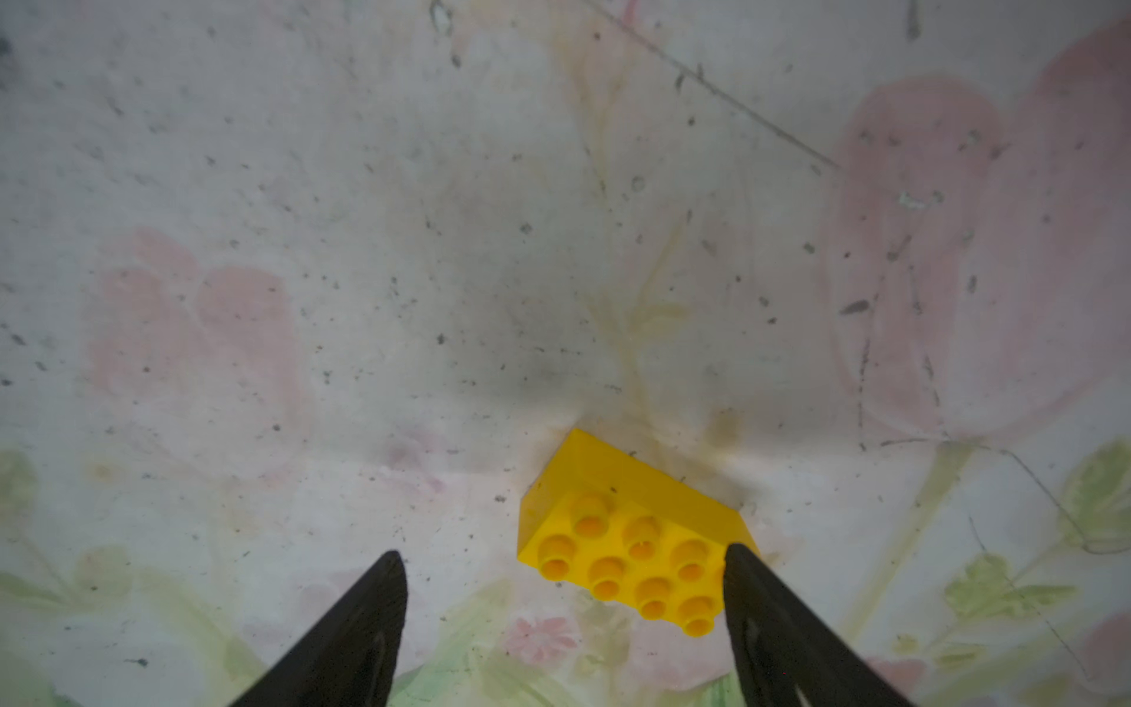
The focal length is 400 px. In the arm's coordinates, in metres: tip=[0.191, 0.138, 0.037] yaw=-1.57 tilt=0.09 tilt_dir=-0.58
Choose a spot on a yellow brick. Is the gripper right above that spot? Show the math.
Yellow brick: at (618, 531)
Spot straight below the gripper: (561, 542)
Error right in the picture ≈ 0.015 m
Error up in the picture ≈ 0.002 m
Picture right, in the arm's axes = (cos(yaw), sin(yaw)) = (cos(-1.57), sin(-1.57)) = (0.001, -1.000)
Picture up, in the arm's axes = (-sin(yaw), cos(yaw)) = (1.000, 0.001)
Move = error right × picture right + error up × picture up = 0.015 × (0.001, -1.000) + 0.002 × (1.000, 0.001) = (0.002, -0.015) m
New position = tip + move = (0.191, 0.138) + (0.002, -0.015) = (0.193, 0.123) m
Distance to move = √(0.002² + (-0.015)²) = 0.015 m
Lined up (within 0.02 m)? 0.015 < 0.02, so yes
